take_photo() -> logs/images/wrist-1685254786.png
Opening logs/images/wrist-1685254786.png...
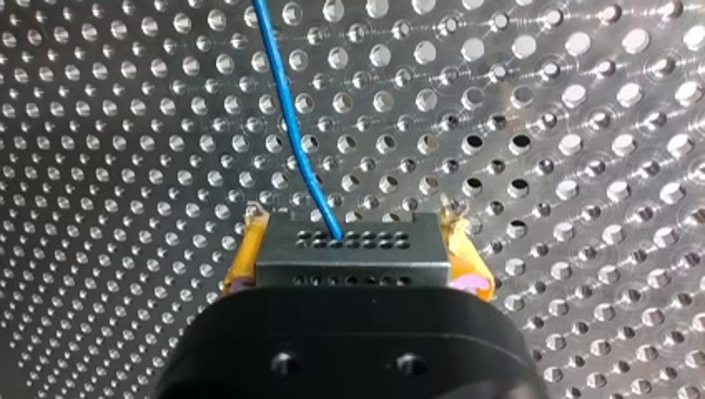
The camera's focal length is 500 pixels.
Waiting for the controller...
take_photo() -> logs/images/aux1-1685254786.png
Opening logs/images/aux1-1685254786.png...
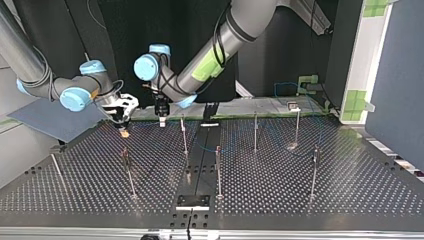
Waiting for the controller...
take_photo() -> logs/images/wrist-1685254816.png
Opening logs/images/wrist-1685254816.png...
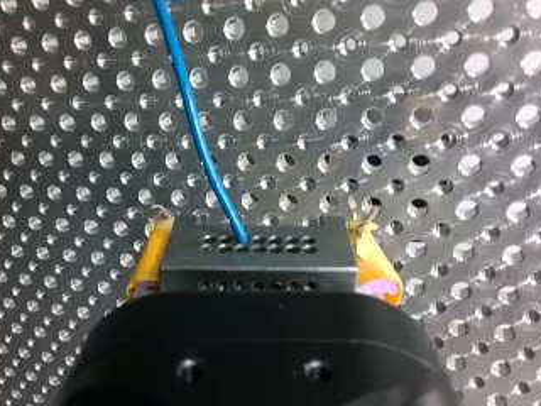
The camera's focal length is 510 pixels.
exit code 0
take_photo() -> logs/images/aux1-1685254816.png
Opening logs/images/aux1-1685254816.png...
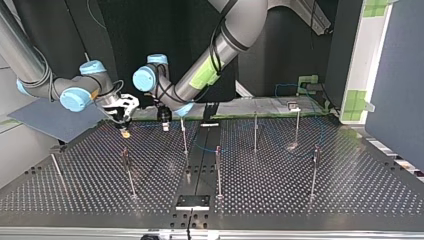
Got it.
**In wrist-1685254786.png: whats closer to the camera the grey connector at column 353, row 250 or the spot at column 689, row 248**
The grey connector at column 353, row 250.

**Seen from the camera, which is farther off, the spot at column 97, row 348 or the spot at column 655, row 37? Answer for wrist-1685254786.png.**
The spot at column 97, row 348.

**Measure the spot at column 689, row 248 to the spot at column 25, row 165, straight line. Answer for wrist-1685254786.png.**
Approx. 37.7 centimetres.

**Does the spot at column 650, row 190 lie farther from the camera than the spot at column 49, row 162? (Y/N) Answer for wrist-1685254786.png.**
N.

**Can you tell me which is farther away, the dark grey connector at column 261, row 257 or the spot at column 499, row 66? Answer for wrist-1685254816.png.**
The spot at column 499, row 66.

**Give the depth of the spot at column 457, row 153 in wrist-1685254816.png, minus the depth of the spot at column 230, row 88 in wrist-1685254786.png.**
-3.9 centimetres.

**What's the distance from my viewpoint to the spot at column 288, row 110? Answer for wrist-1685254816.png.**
Approx. 23.4 centimetres.

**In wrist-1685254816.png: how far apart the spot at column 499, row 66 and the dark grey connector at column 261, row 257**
Approx. 14.3 centimetres.

